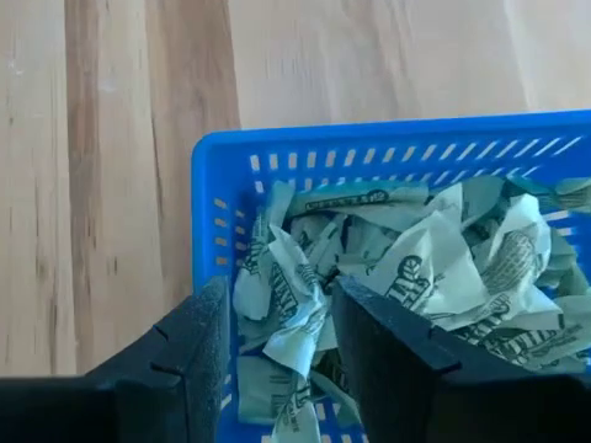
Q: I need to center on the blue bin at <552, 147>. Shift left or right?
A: right
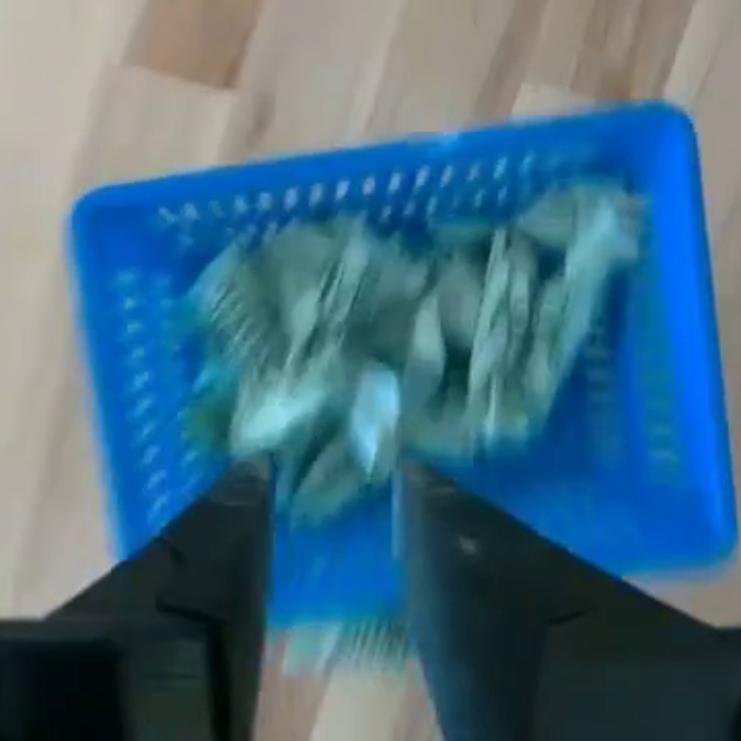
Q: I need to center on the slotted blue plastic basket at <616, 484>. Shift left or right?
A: right
